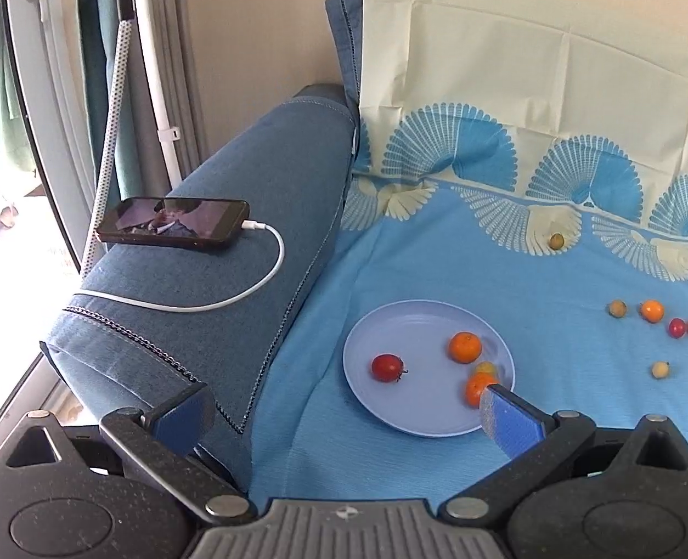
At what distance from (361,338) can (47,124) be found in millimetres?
928

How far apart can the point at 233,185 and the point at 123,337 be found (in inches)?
9.37

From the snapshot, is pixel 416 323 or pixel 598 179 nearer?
pixel 416 323

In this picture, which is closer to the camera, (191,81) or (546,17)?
(546,17)

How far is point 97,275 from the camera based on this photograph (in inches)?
12.74

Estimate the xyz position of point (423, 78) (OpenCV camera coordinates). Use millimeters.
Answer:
(141, -362, 660)

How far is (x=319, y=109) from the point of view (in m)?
0.707

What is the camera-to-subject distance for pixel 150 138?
2.540 ft

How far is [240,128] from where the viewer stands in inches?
40.18

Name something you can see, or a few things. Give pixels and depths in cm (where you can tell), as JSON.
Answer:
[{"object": "pale blue plate", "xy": [417, 419], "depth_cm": 39.3}, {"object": "blue sofa armrest", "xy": [230, 274], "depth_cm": 35.8}, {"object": "red tomato", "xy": [387, 367], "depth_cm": 42.2}, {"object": "white charging cable", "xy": [230, 301]}, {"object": "phone", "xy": [175, 223], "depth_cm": 37.3}]

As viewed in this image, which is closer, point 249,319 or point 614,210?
point 249,319

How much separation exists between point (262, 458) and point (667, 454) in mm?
356

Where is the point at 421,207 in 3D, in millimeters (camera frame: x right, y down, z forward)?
(129, -122, 669)

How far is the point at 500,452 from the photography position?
1.183ft

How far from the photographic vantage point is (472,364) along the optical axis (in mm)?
445

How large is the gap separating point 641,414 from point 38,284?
56.85 inches

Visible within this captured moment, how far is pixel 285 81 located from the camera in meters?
0.911

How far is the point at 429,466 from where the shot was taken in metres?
0.354
